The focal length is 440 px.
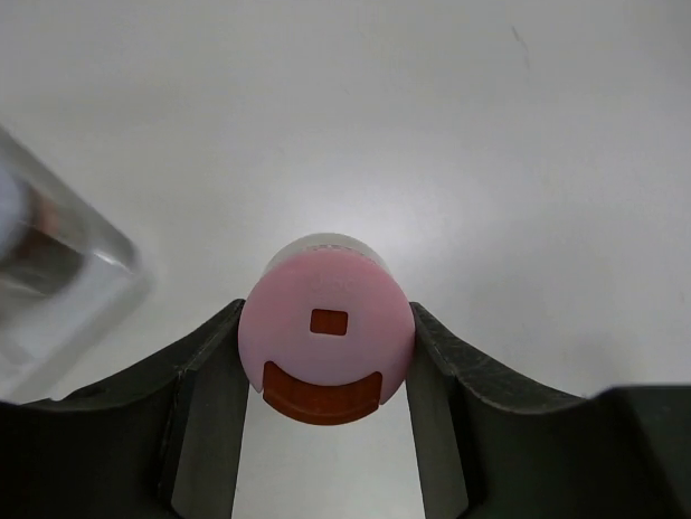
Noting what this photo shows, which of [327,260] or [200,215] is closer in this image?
[327,260]

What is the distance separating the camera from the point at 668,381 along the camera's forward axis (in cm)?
35.4

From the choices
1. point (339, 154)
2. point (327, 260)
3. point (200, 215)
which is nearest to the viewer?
point (327, 260)

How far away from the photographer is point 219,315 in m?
0.127

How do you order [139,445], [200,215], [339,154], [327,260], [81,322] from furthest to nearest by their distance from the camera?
[339,154] → [200,215] → [81,322] → [327,260] → [139,445]

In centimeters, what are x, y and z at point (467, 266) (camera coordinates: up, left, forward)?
(-0.6, -9.6, 34.3)

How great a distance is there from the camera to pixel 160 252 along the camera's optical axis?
0.304 meters

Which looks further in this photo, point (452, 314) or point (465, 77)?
point (465, 77)

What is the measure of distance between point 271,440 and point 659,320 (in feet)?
1.086

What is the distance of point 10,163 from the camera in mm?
297

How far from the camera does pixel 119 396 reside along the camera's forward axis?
0.071 meters

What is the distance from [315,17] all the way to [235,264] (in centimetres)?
22.3

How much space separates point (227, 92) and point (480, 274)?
9.58 inches

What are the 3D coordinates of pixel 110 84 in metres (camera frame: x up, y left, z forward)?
(0.130, 0.175, 0.324)

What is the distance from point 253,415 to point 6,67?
303 millimetres

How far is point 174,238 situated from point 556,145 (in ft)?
1.074

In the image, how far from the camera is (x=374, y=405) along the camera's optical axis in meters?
0.115

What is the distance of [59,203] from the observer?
295mm

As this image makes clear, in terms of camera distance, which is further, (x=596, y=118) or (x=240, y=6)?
(x=596, y=118)

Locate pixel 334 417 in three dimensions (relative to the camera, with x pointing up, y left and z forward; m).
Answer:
(-0.041, 0.003, 0.114)

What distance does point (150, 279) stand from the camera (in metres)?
0.299

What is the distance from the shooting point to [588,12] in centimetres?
42.7

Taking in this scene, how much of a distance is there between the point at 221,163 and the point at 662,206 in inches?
15.17
